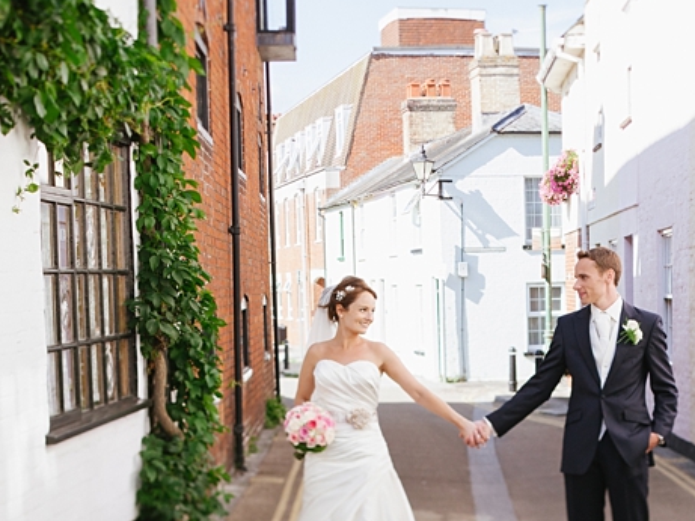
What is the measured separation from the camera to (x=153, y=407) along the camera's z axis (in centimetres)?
817

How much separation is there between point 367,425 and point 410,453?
8433 mm

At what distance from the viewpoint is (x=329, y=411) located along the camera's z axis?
7.09 m

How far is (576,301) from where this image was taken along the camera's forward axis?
23.2 meters

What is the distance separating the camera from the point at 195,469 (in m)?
8.19

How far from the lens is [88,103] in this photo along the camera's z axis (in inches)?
238

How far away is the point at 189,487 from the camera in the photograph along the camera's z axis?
8104 millimetres

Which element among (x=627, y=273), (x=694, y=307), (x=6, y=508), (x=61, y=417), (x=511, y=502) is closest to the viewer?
(x=6, y=508)

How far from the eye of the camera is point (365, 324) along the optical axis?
23.4ft

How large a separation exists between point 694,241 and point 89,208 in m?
8.39

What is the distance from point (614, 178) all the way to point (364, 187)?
2366 cm

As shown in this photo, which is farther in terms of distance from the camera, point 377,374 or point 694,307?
point 694,307

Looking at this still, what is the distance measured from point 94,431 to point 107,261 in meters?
1.23

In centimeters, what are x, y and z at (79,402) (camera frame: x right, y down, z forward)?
(-157, 84, 717)

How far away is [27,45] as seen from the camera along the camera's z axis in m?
4.98

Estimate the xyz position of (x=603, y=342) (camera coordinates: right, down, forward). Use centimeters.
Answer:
(142, 45, 664)

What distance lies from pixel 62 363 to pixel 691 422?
924cm

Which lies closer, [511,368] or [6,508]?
[6,508]

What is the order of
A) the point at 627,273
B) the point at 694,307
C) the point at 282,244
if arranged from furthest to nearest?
1. the point at 282,244
2. the point at 627,273
3. the point at 694,307

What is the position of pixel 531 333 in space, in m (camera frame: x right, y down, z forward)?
(4.91, 1.95, 32.13)

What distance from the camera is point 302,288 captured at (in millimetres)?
49332

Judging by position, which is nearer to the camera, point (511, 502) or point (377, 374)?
point (377, 374)

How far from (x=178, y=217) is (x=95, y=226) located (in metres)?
0.87
